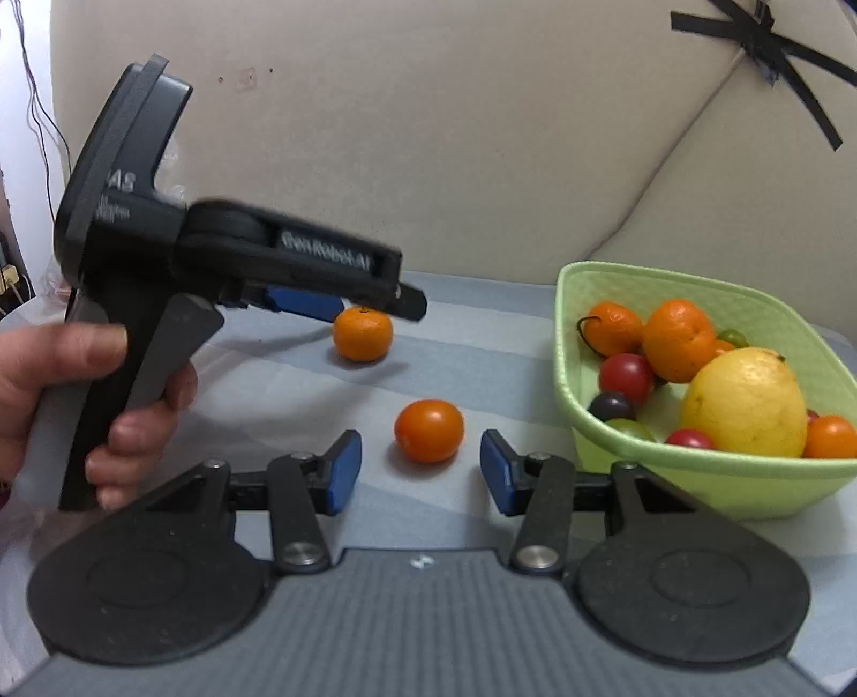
Going sideways from the left border of the picture to the lemon, would the path cross the smaller orange fruit @ (429,430)'s horizontal position? -> yes
Suppose the image were accidentally flipped left-to-right. On which side of centre would the lemon then be, right or left? -> left
